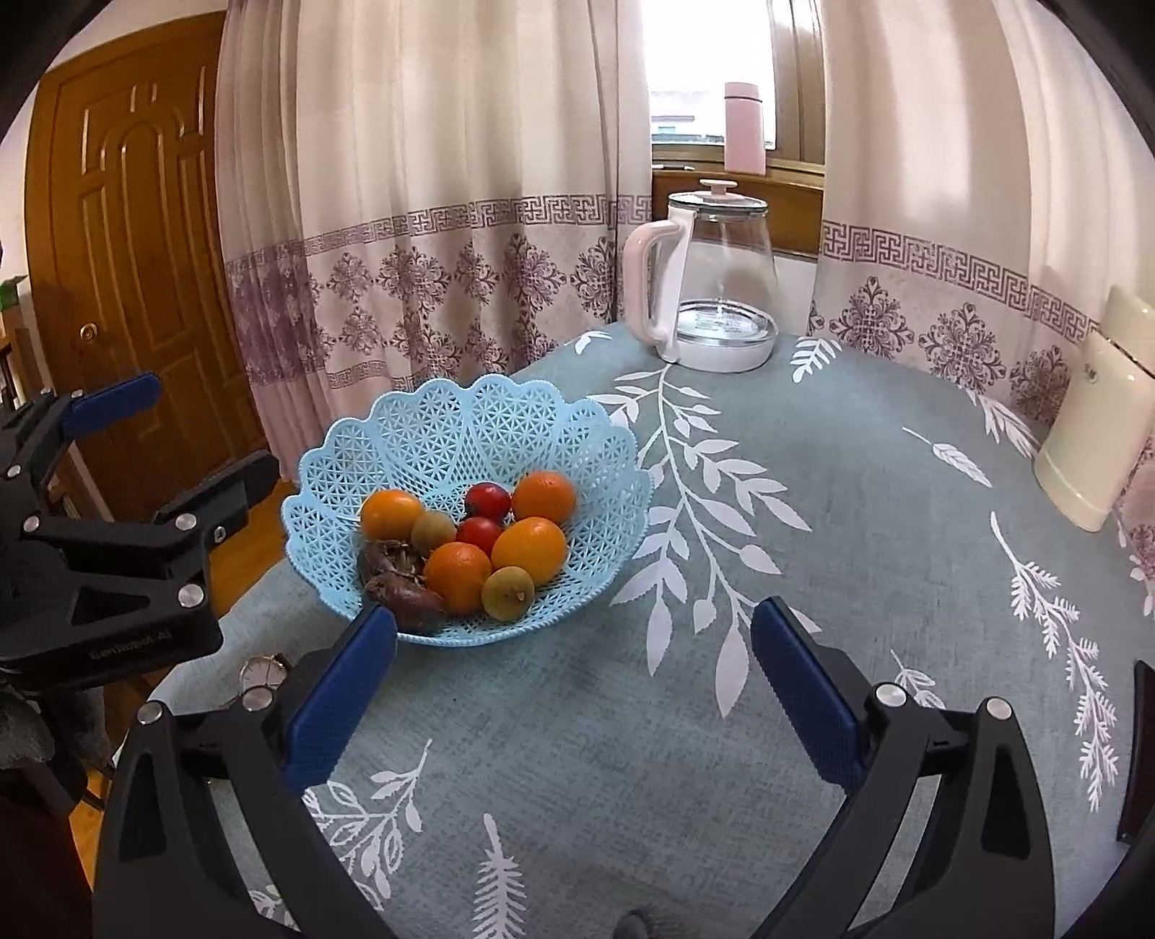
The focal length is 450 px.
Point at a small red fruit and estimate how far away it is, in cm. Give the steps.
Pixel: (487, 500)
Edges: (466, 495), (510, 505)
Size in the image = sqrt((510 - 466)^2 + (505 - 495)^2) = 45 px
True size: about 2.9 cm
Depth = focal length * true size / size in the image = 450 * 2.9 / 45 = 29.0 cm
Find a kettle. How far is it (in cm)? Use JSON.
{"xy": [707, 318], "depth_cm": 47.2}
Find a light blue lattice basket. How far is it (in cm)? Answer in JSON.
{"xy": [431, 441], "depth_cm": 32.1}
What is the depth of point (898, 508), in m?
0.273
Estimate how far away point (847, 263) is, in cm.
45.1
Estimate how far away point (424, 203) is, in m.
0.679
